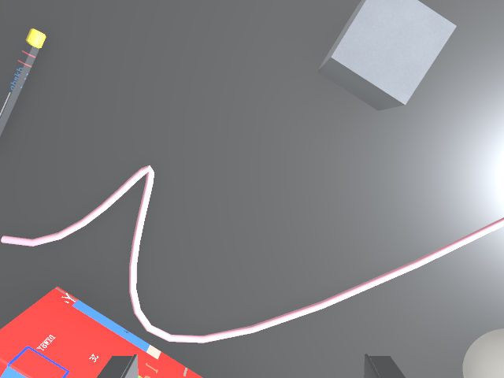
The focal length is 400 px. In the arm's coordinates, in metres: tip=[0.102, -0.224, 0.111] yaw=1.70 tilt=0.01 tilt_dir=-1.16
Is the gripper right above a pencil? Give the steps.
Pencil: pixel (20, 75)
Spot straight below the gripper: (252, 258)
Gap right in the picture ≈ -0.136 m
Gap up in the picture ≈ 0.112 m
Picture right, in the arm's axes = (cos(yaw), sin(yaw)) = (cos(1.70), sin(1.70)) = (-0.129, 0.992)
Picture up, in the arm's axes = (-sin(yaw), cos(yaw)) = (-0.992, -0.129)
Move = gap right * picture right + gap up * picture up = -0.136 * (-0.129, 0.992) + 0.112 * (-0.992, -0.129) = (-0.094, -0.149) m
Target = tip + move = (0.102, -0.224) + (-0.094, -0.149) = (0.008, -0.373) m
Distance to move = sqrt((-0.094)^2 + (-0.149)^2) = 0.176 m
Lined up (within 0.02 m)? 0.176 >= 0.02, so no
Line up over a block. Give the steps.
Block: pixel (386, 50)
Spot straight below the gripper: (252, 258)
Gap right in the picture ≈ 0.065 m
Gap up in the picture ≈ 0.119 m
Picture right, in the arm's axes = (cos(yaw), sin(yaw)) = (cos(1.70), sin(1.70)) = (-0.129, 0.992)
Picture up, in the arm's axes = (-sin(yaw), cos(yaw)) = (-0.992, -0.129)
Move = gap right * picture right + gap up * picture up = 0.065 * (-0.129, 0.992) + 0.119 * (-0.992, -0.129) = (-0.126, 0.049) m
Target = tip + move = (0.102, -0.224) + (-0.126, 0.049) = (-0.024, -0.175) m
Distance to move = sqrt((-0.126)^2 + 0.049^2) = 0.135 m
Lined up before the move (within 0.02 m)? 0.135 >= 0.02, so no
